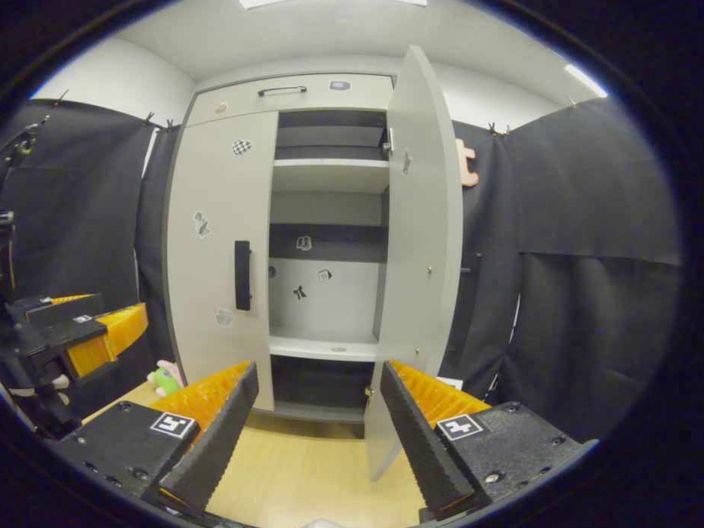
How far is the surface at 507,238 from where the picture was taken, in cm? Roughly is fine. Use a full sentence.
The surface at 507,238 lies at roughly 98 centimetres from the camera.
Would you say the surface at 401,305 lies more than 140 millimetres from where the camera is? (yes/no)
yes
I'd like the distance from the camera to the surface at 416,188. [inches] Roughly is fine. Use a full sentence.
The surface at 416,188 sits 11 inches from the camera.
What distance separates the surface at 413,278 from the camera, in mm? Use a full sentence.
From where the picture was taken, the surface at 413,278 is about 284 millimetres away.
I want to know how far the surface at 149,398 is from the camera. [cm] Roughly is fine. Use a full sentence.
Looking through the camera, the surface at 149,398 is about 48 centimetres away.
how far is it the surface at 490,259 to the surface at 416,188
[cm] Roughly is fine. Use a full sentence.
The distance separating the surface at 490,259 and the surface at 416,188 is roughly 92 centimetres.
